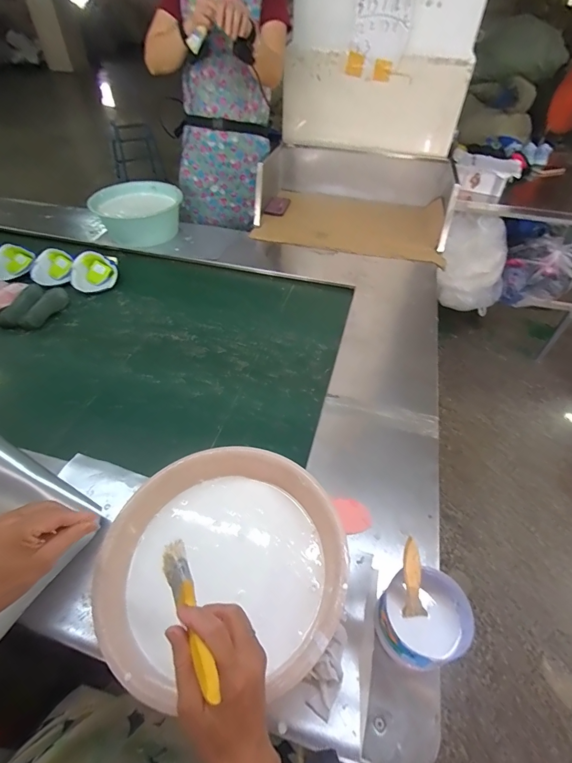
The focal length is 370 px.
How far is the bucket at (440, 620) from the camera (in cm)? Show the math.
Edges: (425, 566), (425, 670)
Physical size ≈ 13.8 cm
Apparent size = 670 - 566 = 104 px
Depth = focal length · physical size / apparent size = 370 · 13.8 / 104 = 49.1 cm
